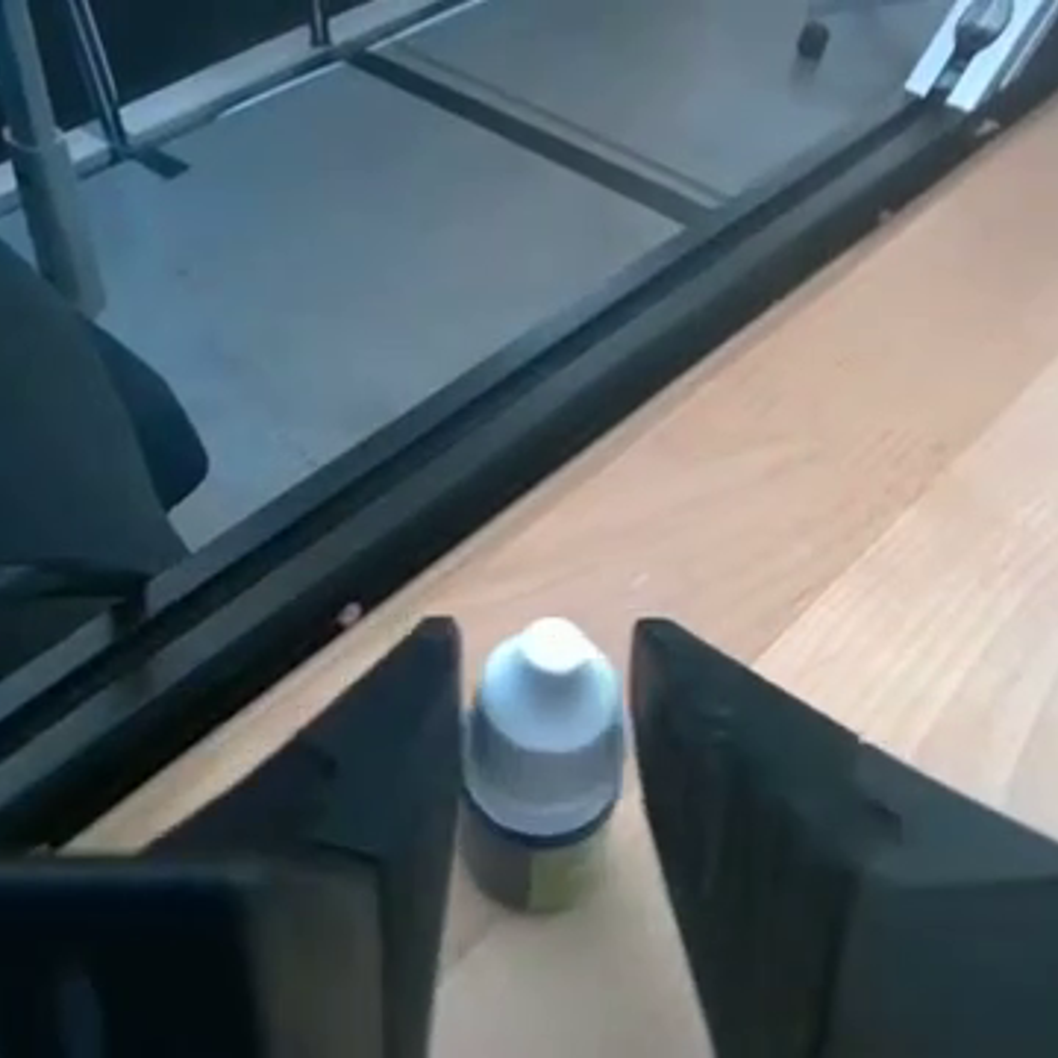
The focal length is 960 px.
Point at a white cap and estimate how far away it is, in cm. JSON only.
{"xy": [548, 733], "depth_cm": 9.2}
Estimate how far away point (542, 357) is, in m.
0.180
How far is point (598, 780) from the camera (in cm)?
9.6
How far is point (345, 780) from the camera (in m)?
0.068
